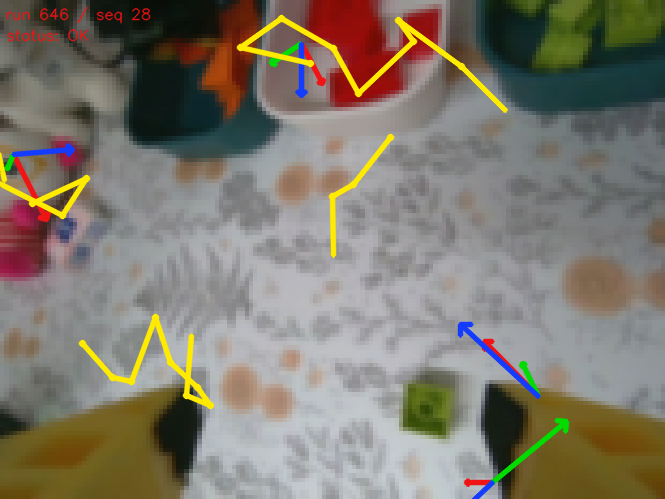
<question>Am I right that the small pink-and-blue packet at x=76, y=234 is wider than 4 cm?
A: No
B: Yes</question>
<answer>B</answer>
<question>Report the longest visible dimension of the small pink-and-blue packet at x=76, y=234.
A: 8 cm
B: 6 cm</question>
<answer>A</answer>
